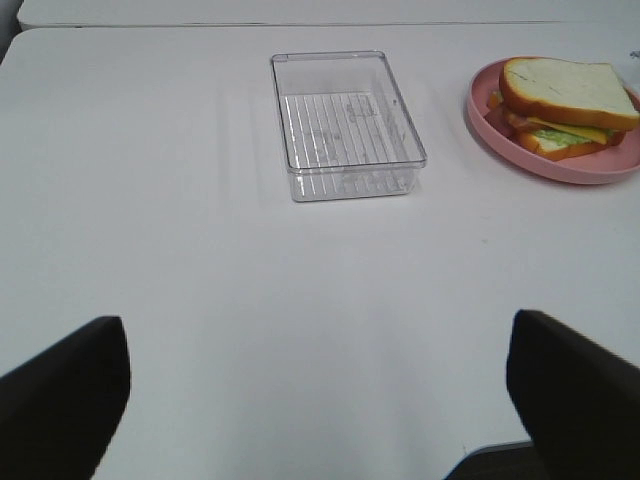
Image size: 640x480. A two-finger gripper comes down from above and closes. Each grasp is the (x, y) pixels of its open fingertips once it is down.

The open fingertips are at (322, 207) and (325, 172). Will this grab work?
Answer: Yes

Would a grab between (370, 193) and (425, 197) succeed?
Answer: No

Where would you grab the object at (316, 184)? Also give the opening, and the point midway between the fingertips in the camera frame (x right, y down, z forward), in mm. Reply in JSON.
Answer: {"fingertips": [[370, 109], [417, 113]], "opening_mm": 53, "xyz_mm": [85, -120, 553]}

